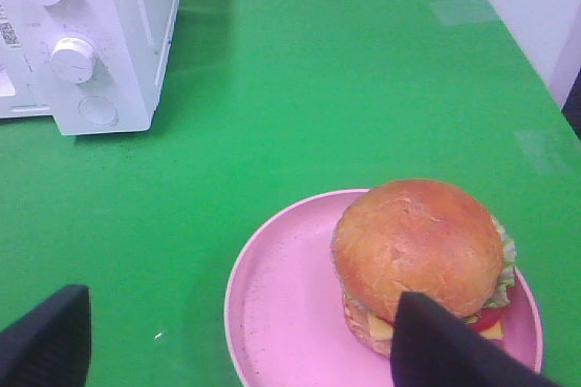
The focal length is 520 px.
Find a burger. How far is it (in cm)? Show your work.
Location: (420, 255)
Endpoints: (338, 276), (515, 250)
Apparent size = sqrt((515 - 338)**2 + (276 - 250)**2) = 179 px
Physical size ~ 10.2 cm
Distance = focal length * physical size / apparent size = 520 * 10.2 / 179 = 29.6 cm
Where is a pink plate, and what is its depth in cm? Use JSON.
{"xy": [261, 323], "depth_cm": 37.2}
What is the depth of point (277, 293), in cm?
38.7
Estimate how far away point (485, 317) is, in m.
0.315
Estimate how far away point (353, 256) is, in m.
0.315
